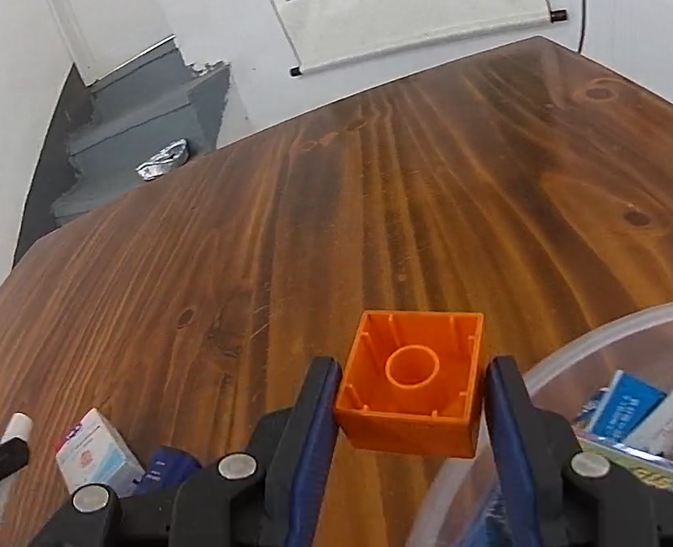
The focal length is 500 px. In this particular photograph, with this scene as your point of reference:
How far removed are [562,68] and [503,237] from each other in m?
0.330

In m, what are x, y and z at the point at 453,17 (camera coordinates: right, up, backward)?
(0.263, 0.607, -1.055)

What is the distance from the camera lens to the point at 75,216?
170.5cm

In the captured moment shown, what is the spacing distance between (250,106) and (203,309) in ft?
4.197

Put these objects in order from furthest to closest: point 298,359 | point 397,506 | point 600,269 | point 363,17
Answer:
point 363,17 → point 298,359 → point 600,269 → point 397,506

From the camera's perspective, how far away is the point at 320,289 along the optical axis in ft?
1.152

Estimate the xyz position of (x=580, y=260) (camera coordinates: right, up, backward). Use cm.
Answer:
(14.1, 0.7, -26.7)

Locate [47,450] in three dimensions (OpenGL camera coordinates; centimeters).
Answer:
(-23.2, -13.9, -33.1)

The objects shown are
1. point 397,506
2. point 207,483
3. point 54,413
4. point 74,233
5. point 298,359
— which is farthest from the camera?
point 74,233

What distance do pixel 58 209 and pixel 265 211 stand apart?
5.505 ft

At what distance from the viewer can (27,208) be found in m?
1.696

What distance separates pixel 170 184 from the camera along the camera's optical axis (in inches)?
28.56

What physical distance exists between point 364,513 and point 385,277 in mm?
163

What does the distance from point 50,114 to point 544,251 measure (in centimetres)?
207.0

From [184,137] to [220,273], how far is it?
120.7cm

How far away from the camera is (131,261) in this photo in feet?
1.779

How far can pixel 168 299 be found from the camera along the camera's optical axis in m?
0.433

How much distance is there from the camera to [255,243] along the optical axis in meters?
0.448

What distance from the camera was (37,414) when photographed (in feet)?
1.237

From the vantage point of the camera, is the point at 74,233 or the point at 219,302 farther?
the point at 74,233

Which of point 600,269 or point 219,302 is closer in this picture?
point 600,269

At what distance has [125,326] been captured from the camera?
0.429m

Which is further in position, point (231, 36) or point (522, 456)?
point (231, 36)
